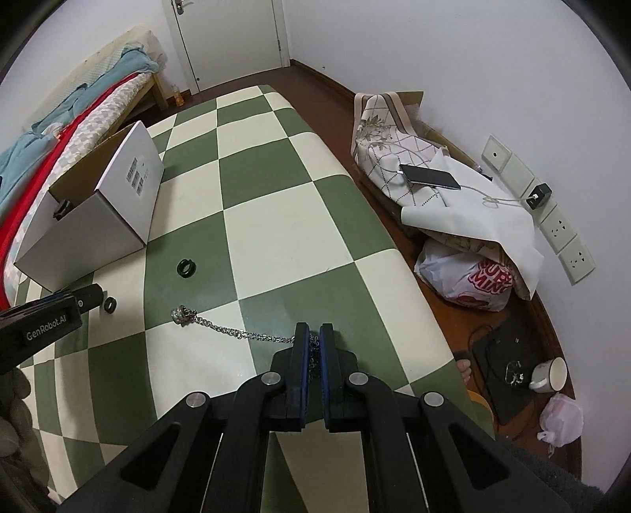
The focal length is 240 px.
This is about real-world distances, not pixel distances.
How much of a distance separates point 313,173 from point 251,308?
0.401 ft

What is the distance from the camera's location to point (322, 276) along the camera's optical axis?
0.148 metres

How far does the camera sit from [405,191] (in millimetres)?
540

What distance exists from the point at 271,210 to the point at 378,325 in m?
0.111

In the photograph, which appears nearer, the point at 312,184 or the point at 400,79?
the point at 312,184

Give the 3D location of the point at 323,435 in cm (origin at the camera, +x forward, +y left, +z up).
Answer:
(10.4, -0.5, -8.6)

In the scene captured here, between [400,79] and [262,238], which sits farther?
[400,79]

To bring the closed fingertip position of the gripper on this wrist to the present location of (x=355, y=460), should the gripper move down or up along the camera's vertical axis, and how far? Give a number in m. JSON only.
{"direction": "down", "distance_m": 0.063}

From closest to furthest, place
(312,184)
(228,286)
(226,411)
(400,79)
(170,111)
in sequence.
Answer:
(226,411) → (228,286) → (312,184) → (400,79) → (170,111)

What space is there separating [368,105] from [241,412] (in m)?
0.701

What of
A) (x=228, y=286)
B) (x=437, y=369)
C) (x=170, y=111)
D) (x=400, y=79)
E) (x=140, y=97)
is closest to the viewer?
(x=437, y=369)

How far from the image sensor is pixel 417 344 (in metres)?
0.124

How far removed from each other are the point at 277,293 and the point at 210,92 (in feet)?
7.200

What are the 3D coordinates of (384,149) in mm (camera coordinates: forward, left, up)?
(576, -189, 316)

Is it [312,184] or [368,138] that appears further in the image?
[368,138]

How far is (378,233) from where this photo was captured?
0.161 meters

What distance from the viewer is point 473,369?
1.573 feet

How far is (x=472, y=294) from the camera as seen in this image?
0.466 m

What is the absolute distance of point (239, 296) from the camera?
0.145 m

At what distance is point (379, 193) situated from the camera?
637 millimetres

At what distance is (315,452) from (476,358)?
57.9 cm

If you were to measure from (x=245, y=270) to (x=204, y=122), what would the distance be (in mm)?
265

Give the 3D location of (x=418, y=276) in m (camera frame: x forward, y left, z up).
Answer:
(0.611, -0.280, -0.021)

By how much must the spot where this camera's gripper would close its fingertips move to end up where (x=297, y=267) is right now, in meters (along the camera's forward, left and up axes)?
(0.023, 0.011, 0.037)

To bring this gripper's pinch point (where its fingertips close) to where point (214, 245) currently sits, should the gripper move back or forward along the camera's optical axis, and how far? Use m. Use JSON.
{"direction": "forward", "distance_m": 0.037}

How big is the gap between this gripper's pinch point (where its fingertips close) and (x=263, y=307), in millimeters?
36

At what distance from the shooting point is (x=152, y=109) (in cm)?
150.5
